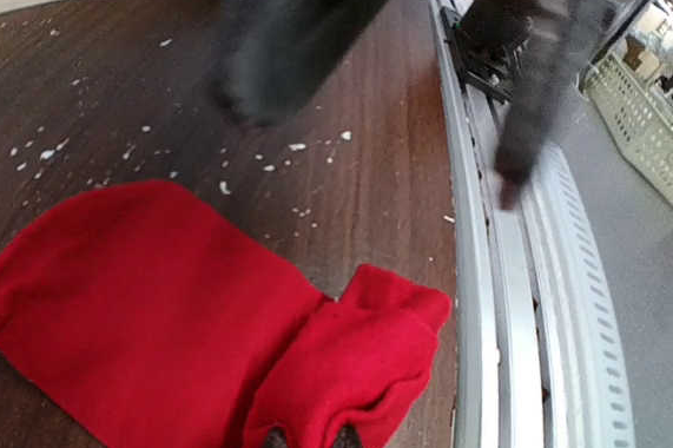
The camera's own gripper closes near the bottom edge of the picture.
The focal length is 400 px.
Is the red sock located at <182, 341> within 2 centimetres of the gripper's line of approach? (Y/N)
N.
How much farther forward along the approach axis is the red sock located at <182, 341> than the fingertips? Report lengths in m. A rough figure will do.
0.02
